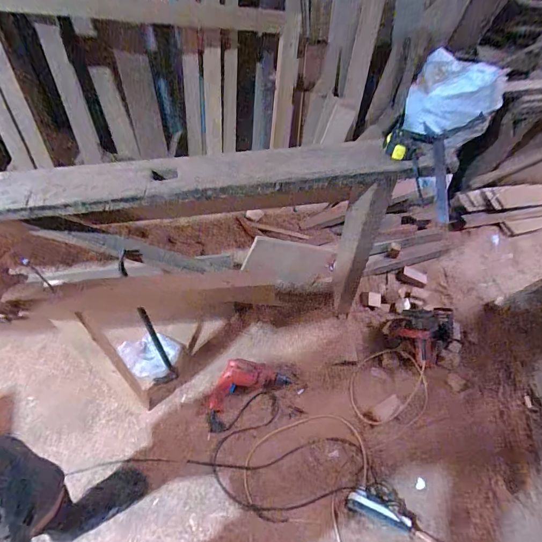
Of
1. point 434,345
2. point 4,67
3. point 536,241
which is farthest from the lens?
point 536,241

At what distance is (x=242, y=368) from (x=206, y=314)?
24.5 cm

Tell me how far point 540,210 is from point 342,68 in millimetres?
1430

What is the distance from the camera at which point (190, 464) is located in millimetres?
1204

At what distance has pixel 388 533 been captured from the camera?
3.776 feet

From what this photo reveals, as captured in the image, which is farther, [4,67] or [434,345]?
[434,345]

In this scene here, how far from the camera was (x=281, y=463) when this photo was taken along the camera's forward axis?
1249 mm

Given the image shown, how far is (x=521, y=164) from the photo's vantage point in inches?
65.97

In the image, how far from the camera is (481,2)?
117.7 centimetres

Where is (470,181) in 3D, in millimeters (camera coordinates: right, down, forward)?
(962, -433, 1739)

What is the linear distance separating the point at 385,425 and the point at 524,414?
0.527 m

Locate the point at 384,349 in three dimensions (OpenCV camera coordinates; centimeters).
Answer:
(45.1, 31.2, 143.6)

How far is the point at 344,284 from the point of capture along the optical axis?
130.1cm

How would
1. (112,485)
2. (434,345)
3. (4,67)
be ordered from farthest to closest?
(434,345) > (112,485) > (4,67)

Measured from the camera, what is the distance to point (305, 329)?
1.384m

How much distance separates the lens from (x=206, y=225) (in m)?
1.505

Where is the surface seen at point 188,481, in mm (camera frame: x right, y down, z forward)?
(-268, 686, 1177)

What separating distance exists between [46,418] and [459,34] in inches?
77.50

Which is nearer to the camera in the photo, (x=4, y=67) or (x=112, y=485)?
(x=4, y=67)

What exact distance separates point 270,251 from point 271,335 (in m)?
0.358

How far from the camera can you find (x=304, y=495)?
1208 millimetres

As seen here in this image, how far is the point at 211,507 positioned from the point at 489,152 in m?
1.751
